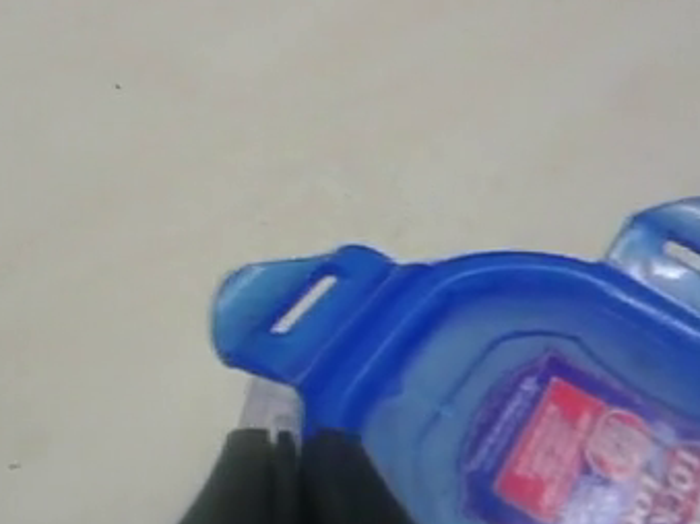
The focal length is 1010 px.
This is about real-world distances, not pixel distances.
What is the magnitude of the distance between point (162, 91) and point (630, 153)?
21.5 centimetres

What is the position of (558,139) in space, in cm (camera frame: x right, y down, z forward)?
(9.5, -5.6, 47.1)

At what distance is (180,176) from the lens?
0.41 metres

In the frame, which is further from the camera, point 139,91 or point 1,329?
point 139,91

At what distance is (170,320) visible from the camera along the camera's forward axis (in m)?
0.37

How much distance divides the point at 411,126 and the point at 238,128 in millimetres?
78

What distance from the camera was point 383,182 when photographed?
0.43 meters

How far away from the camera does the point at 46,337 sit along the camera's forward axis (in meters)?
0.36

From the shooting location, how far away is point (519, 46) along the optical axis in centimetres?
51.2

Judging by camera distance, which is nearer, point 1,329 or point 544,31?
point 1,329

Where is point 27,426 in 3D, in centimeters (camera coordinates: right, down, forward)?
(-10.7, 5.5, 33.4)

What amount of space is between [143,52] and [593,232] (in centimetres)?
21.4

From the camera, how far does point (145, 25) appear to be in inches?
18.51

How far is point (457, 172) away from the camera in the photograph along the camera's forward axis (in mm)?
442

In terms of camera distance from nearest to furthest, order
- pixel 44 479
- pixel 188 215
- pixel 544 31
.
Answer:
1. pixel 44 479
2. pixel 188 215
3. pixel 544 31

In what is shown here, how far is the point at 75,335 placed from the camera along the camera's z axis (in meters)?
0.36

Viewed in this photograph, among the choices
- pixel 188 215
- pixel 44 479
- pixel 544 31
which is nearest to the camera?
pixel 44 479

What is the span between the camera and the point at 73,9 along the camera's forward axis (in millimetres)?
470

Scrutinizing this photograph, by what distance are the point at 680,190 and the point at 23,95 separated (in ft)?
0.96

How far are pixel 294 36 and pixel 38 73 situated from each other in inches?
4.68

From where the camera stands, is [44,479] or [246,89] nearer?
[44,479]

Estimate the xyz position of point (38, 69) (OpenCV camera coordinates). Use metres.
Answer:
(-0.136, -0.084, 0.442)

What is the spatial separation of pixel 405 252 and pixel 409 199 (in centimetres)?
3.0
